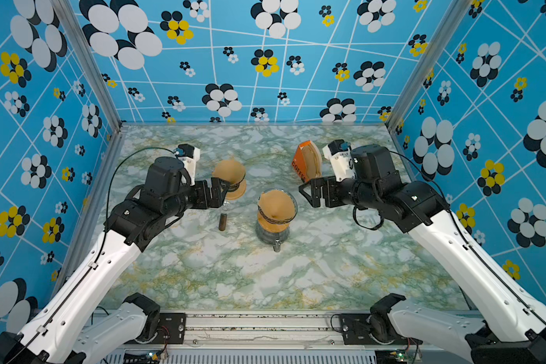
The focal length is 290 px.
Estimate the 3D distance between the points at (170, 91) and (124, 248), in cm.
80.4
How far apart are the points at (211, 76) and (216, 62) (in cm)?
6.6
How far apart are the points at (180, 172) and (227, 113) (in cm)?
71.4
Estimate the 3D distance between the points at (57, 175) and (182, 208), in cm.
52.2
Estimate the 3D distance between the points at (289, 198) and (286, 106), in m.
0.520
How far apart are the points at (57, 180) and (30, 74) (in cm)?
31.6
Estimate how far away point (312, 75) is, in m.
1.093
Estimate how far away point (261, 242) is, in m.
0.896
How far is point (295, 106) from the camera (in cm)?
121.8
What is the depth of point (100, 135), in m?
1.150
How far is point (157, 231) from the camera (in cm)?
51.8
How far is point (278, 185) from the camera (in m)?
1.044
